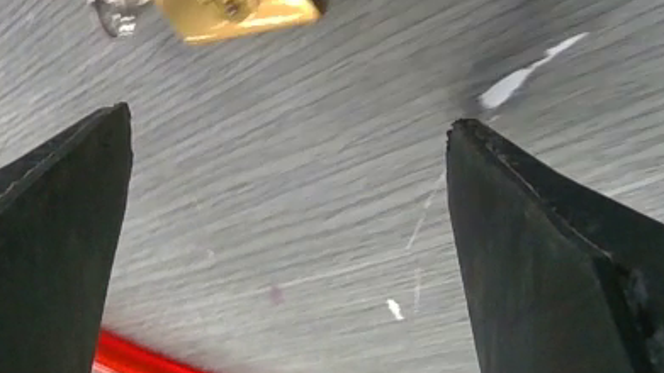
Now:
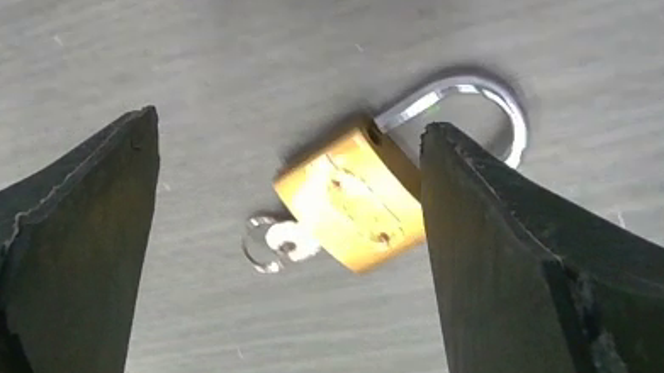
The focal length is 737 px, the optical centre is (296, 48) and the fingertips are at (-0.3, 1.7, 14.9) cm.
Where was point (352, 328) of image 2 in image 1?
[302, 149]
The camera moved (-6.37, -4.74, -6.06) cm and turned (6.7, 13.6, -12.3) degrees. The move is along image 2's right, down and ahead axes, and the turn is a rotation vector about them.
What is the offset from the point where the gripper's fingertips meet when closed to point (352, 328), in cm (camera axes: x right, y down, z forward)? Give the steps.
In image 1: (302, 149)
Lens distortion: small
Without the rotation = (302, 149) rotated by (-6.7, -13.6, 12.3) degrees = (90, 222)
Disparity in x = 90 - 352 = -262 px
Pixels from centre = 90 - 296 = -206 px
Depth = (focal length * move right - pixels from centre * move ahead) / disparity = (737 * (-6.37) - (-206) * (-6.06)) / (-262) = (-4694.69 - 1248.36) / (-262) = -5943.05 / (-262) = 22.7 cm
Right of the camera = (x - centre x) * depth / focal length = (352 - 296) * 22.7 / 737 = 1.7 cm
Down from the camera = (y - centre y) * depth / focal length = (328 - 48) * 22.7 / 737 = 8.6 cm
From the fingertips = (right, down, depth) - fingertips = (1.7, 8.6, 22.7) - (-0.3, 1.7, 14.9) = (2.0, 6.9, 7.8) cm
Would the fingertips close on that exact spot? no
